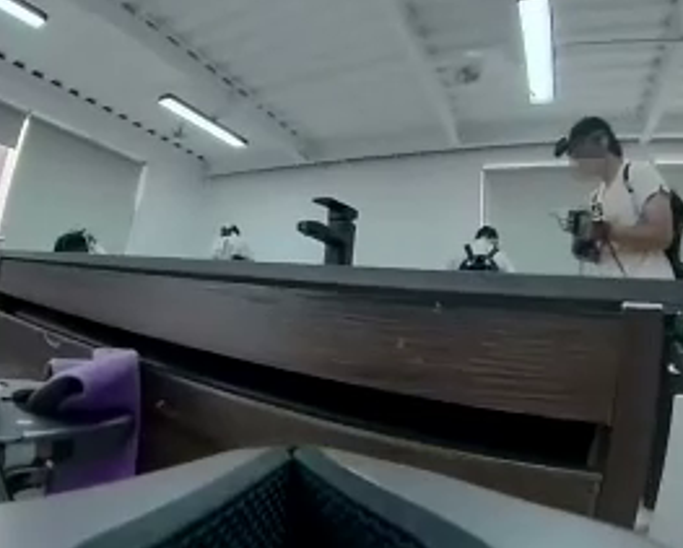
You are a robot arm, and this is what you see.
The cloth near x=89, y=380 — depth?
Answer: Around 24.0 cm.
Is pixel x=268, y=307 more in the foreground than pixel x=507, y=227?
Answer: Yep.
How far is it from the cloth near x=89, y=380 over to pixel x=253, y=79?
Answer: Around 381.8 cm.
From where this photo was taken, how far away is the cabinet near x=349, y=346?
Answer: Around 22.1 cm.
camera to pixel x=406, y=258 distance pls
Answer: Around 431.0 cm.
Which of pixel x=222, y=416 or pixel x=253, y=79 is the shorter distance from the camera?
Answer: Pixel x=222, y=416.
